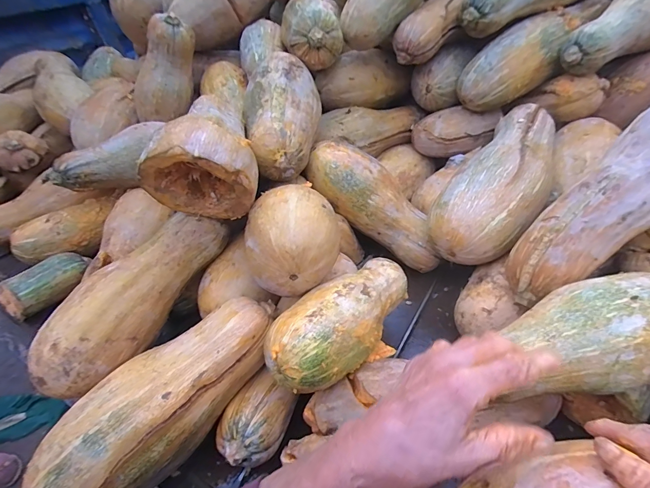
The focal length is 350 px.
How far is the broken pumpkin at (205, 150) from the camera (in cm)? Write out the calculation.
Edge pixels: (217, 61), (217, 219)
Physical size ≈ 23.5 cm
Apparent size = 219 - 61 = 158 px
Depth = focal length × physical size / apparent size = 350 × 23.5 / 158 = 52.1 cm
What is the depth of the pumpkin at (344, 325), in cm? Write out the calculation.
Edge pixels: (269, 370), (406, 278)
Physical size ≈ 22.0 cm
Apparent size = √((406 - 269)² + (370 - 278)²) = 165 px
Depth = focal length × physical size / apparent size = 350 × 22.0 / 165 = 46.7 cm
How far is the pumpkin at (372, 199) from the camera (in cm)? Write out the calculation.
Edge pixels: (312, 148), (439, 262)
Physical size ≈ 31.7 cm
Apparent size = √((439 - 312)² + (262 - 148)²) = 171 px
Depth = focal length × physical size / apparent size = 350 × 31.7 / 171 = 64.9 cm
